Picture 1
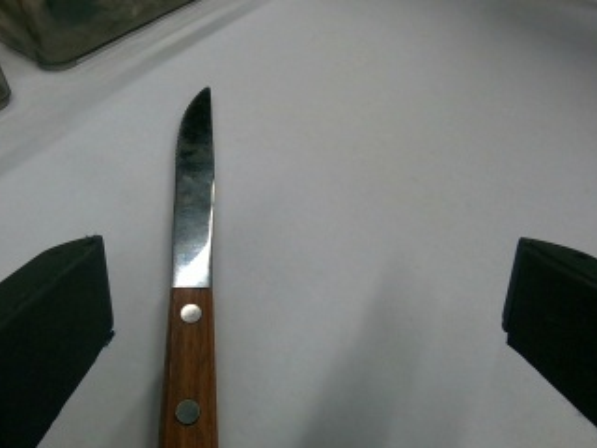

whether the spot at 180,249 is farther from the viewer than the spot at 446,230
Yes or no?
no
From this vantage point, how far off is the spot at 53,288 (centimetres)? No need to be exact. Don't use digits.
six centimetres
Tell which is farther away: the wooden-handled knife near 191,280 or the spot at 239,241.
the spot at 239,241
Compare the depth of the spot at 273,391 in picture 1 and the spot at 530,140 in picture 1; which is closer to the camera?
the spot at 273,391 in picture 1
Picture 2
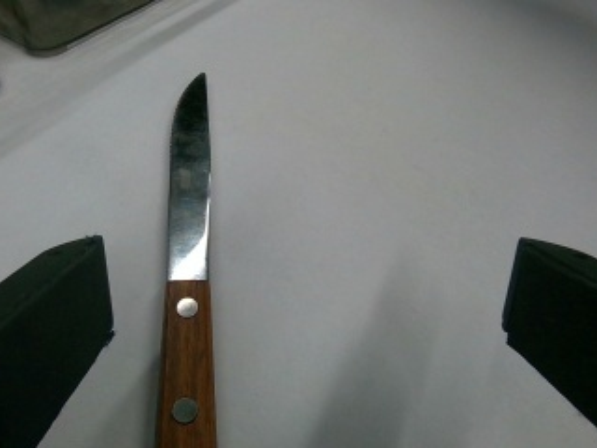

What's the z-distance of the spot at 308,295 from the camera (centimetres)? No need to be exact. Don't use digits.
thirteen centimetres
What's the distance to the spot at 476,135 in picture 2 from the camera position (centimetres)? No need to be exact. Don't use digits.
twenty centimetres
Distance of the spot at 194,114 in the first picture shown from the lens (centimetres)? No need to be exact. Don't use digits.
eighteen centimetres
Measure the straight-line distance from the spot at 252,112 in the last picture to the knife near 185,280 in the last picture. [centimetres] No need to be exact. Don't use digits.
nine centimetres
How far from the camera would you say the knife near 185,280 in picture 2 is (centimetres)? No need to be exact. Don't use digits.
twelve centimetres
